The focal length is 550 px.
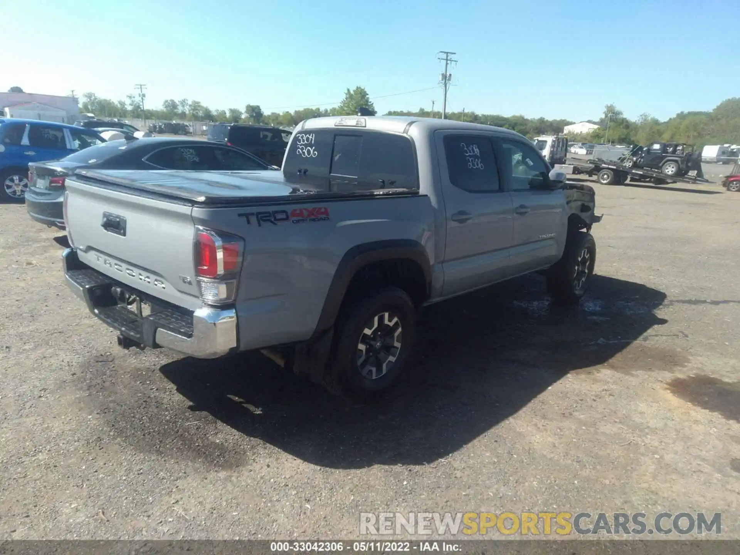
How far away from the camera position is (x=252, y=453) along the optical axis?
131 inches

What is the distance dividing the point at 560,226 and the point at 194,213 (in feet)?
14.1

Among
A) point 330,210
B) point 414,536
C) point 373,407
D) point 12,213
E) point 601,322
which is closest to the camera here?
point 414,536

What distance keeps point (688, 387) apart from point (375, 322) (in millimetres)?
2705

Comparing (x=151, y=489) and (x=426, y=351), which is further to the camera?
(x=426, y=351)

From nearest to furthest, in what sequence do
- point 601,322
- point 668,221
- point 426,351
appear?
point 426,351, point 601,322, point 668,221

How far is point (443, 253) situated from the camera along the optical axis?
4.31 m

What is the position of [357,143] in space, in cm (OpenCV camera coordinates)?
(-11, -116, 471)

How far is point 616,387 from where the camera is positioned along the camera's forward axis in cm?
440

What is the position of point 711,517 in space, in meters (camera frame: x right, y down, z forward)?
(1.84, 1.29, 2.93)

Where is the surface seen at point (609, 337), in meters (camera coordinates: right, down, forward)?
(2.44, 0.61, 5.54)

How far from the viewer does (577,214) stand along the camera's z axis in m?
6.52

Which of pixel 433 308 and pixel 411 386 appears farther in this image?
pixel 433 308

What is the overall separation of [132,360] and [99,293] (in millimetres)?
962

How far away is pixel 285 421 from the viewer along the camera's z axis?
146 inches

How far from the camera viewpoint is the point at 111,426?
11.6 feet

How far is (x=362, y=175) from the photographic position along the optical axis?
464cm

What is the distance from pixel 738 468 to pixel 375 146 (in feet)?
11.2

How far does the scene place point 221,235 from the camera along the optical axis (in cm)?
285

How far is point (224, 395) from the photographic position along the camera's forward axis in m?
4.01

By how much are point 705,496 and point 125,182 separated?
155 inches

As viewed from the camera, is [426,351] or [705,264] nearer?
[426,351]

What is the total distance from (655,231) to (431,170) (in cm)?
1033
